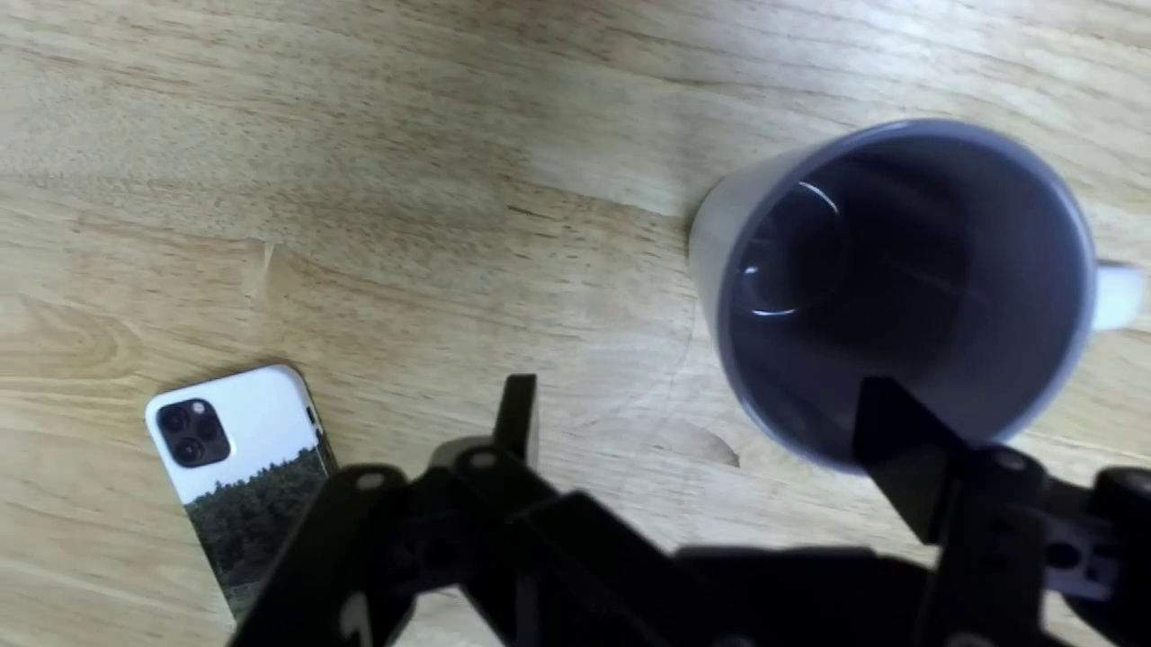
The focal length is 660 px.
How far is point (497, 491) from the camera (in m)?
0.109
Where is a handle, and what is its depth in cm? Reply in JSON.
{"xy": [1120, 279], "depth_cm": 26.8}
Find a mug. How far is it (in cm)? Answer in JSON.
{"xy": [893, 261], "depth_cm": 23.4}
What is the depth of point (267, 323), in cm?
29.4
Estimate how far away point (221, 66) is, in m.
0.268
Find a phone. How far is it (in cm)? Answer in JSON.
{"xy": [234, 425], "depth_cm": 29.7}
